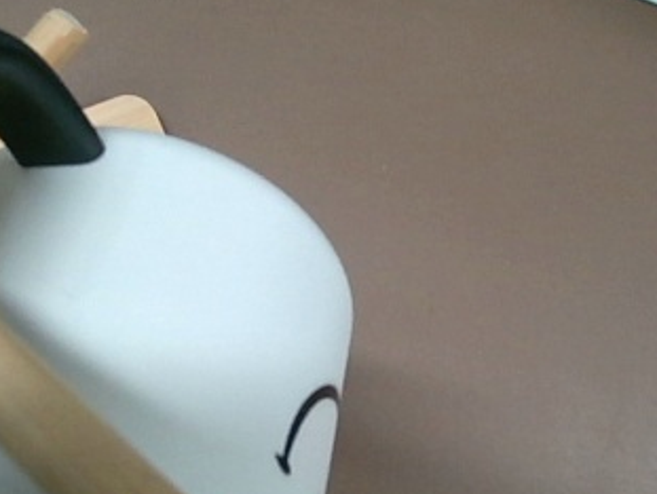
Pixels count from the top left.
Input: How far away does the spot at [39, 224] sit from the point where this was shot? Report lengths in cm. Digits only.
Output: 12.7
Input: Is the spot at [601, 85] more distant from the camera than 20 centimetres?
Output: yes
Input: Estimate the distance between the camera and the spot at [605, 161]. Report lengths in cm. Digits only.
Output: 46.8
